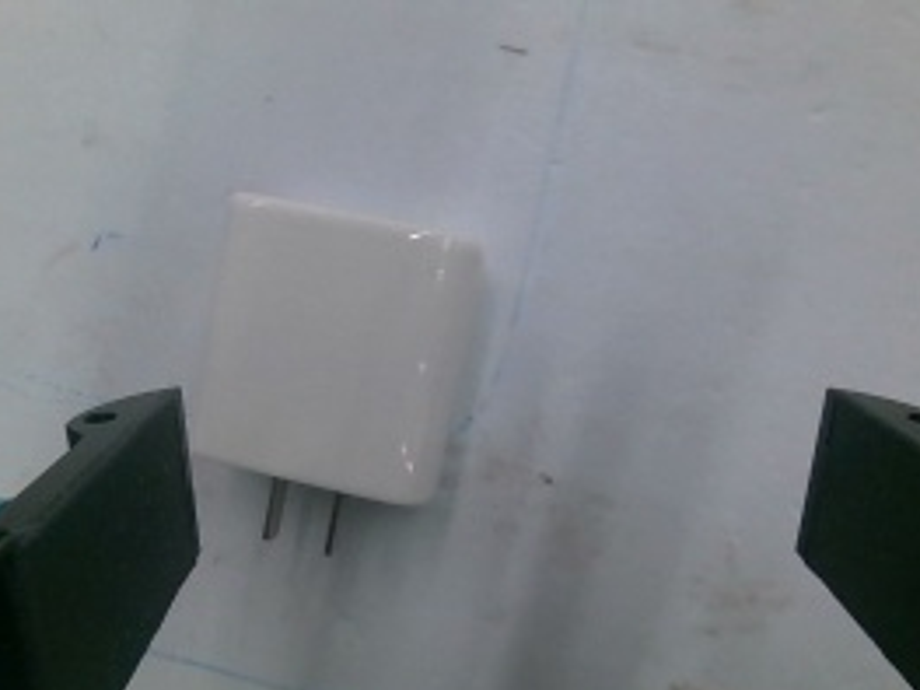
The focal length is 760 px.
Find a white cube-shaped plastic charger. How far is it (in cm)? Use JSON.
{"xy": [351, 288], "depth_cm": 13.8}
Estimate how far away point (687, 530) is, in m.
0.154
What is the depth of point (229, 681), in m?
0.170
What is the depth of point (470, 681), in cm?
16.3
